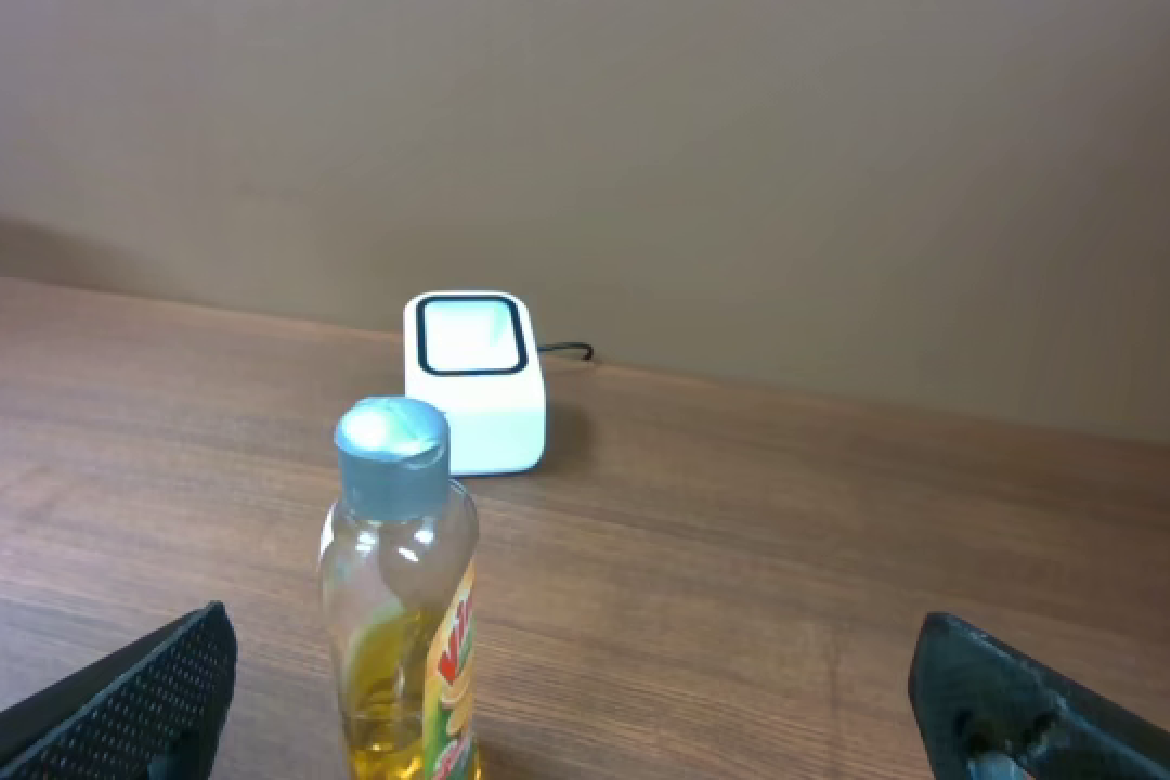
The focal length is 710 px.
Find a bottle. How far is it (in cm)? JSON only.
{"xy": [399, 553], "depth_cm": 19.5}
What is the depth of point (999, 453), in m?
0.536
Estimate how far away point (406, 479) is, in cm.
18.9
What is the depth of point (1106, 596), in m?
0.392
